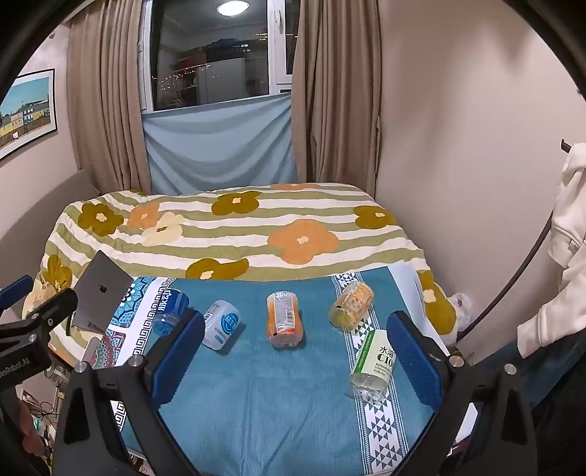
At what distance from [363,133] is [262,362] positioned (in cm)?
143.6

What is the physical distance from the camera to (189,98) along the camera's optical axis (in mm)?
1159

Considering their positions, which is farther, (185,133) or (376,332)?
(185,133)

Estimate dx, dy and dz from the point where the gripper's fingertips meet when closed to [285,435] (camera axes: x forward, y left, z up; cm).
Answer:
(11.0, 1.3, -22.8)

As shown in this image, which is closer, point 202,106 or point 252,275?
point 252,275

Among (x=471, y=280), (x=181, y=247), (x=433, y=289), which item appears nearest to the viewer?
(x=433, y=289)

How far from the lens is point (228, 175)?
1516 mm

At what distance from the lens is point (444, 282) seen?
832mm

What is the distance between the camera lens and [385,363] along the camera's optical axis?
0.894 feet

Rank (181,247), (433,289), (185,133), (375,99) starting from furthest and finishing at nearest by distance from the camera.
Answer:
1. (185,133)
2. (375,99)
3. (181,247)
4. (433,289)

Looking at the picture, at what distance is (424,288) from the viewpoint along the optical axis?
58.1 cm

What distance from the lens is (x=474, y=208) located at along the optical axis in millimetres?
626

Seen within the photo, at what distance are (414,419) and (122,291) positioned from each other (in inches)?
37.59

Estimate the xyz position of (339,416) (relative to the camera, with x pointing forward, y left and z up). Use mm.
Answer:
(261, -67, -246)

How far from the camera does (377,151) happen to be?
1.284 metres

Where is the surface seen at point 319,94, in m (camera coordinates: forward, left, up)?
(1.128, -0.155, 0.944)

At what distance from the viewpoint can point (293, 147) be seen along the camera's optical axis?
4.504ft

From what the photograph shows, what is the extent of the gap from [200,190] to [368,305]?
4.998 ft

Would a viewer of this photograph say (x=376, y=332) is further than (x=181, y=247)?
No

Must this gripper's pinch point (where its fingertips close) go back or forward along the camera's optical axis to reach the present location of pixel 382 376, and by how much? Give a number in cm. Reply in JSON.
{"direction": "forward", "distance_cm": 12.8}

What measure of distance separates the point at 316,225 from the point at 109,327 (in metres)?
0.855

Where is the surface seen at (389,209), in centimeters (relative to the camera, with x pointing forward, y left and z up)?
(129.6, -59.2, 24.4)

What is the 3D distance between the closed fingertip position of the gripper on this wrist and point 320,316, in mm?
303

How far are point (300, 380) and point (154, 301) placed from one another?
0.361m

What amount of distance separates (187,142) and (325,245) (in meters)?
1.211

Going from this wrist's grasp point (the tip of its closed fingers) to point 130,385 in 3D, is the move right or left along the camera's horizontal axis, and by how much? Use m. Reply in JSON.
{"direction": "left", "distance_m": 0.054}

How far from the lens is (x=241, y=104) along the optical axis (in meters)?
1.231
